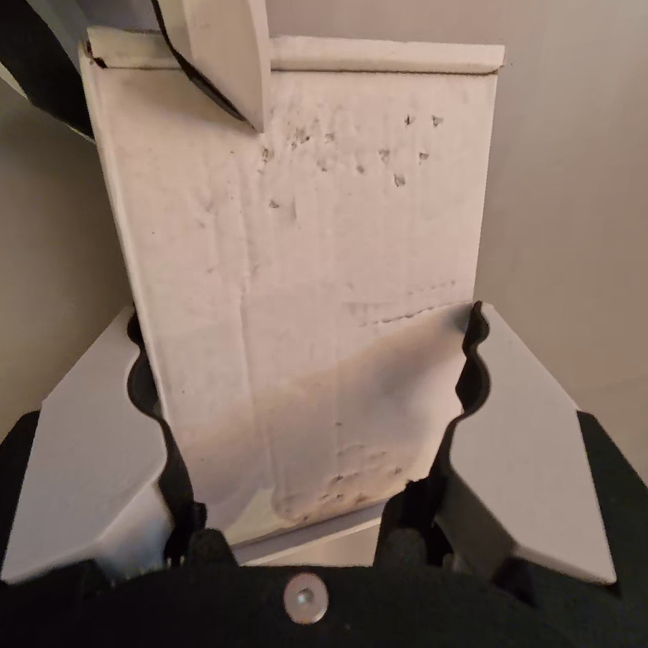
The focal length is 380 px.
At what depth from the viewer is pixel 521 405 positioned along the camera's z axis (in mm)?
87

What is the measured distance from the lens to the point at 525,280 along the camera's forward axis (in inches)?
8.24

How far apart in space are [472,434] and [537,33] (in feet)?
0.59

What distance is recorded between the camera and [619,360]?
10.28 inches

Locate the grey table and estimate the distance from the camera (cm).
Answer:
(594, 124), 19.2 cm

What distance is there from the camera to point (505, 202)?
0.620ft

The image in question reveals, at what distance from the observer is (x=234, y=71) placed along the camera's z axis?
3.04 inches

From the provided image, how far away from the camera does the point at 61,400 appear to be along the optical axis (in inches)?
3.23

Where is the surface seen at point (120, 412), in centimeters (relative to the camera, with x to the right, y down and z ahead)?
(-4.4, 1.9, 8.0)

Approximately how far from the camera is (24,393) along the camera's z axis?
139 millimetres

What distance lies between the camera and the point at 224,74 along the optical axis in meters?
0.08

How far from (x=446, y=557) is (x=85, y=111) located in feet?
0.46

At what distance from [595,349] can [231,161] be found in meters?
0.25

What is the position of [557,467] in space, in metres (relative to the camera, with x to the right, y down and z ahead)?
(0.043, 0.027, 0.072)

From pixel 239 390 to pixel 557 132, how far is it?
0.19 metres
